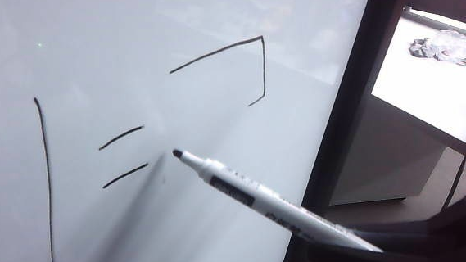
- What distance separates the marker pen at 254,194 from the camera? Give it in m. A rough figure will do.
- 0.21m
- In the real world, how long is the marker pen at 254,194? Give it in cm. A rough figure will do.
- 12cm
